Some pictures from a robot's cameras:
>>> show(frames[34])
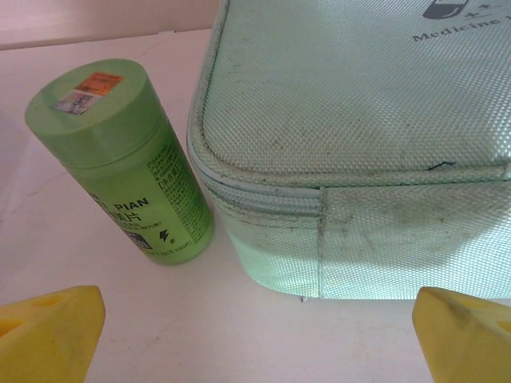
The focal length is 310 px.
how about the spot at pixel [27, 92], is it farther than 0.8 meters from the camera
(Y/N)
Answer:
N.
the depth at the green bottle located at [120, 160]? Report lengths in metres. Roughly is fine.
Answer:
Close to 0.12 meters.
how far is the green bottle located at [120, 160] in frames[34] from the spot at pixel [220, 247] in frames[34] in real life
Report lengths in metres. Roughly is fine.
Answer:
Roughly 0.09 meters.
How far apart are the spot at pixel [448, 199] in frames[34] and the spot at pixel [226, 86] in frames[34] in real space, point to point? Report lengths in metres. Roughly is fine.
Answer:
That's roughly 0.10 meters.
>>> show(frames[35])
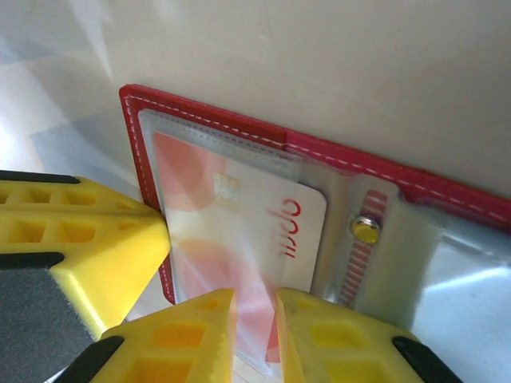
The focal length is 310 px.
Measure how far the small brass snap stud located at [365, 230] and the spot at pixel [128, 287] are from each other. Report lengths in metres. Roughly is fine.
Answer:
I'd say 0.08 meters.
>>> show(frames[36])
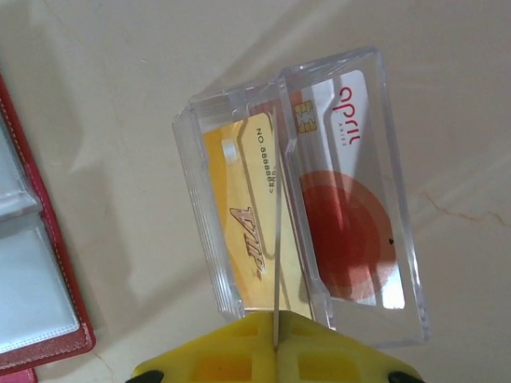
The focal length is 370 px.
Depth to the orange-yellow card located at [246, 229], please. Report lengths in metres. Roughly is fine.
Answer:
About 0.16 meters.
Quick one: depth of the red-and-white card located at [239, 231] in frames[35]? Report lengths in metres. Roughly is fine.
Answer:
The camera is 0.09 meters from the red-and-white card located at [239, 231] in frames[35].
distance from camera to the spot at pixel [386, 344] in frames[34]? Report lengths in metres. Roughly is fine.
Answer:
It's roughly 0.15 meters from the lens.
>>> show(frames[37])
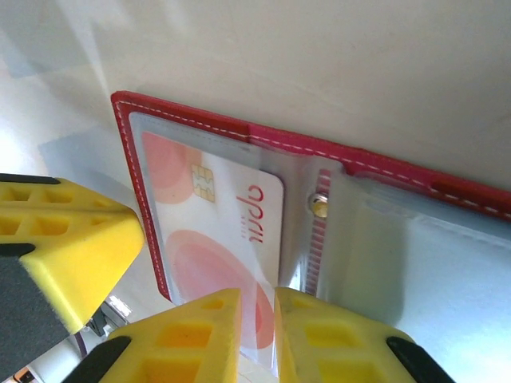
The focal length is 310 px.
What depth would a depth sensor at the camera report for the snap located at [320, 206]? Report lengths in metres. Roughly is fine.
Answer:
About 0.07 meters from the camera.
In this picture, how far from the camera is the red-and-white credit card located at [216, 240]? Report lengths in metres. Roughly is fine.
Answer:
Estimated at 0.10 meters.
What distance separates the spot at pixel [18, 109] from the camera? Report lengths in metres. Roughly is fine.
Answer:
Roughly 0.18 meters from the viewpoint.
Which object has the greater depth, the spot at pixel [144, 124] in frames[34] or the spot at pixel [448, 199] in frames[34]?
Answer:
It's the spot at pixel [144, 124] in frames[34].
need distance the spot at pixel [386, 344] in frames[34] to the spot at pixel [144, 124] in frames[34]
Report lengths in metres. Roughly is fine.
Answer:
About 0.15 meters apart.
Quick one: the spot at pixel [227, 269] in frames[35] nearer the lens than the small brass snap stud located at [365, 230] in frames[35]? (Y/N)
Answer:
N.
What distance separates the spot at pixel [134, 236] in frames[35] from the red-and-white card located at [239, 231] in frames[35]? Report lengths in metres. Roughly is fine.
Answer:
~0.04 meters
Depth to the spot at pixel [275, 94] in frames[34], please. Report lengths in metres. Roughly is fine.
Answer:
It's about 0.13 meters away.
